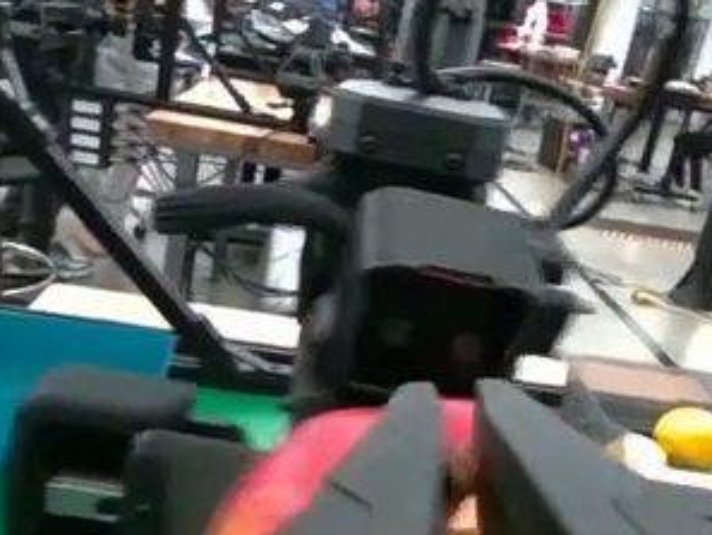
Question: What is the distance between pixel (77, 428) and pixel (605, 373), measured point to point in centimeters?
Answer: 63.1 cm.

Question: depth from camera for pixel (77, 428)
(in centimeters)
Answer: 17.9 cm.

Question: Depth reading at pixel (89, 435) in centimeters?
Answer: 18.1 cm.

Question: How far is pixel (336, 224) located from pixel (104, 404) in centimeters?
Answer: 8.8 cm.

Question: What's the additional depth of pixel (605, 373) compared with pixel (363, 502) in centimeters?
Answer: 66.0 cm.

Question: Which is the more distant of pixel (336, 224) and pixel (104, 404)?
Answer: Pixel (336, 224).

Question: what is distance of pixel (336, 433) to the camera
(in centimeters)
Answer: 12.2 cm.

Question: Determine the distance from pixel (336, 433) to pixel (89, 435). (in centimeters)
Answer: 8.5 cm.

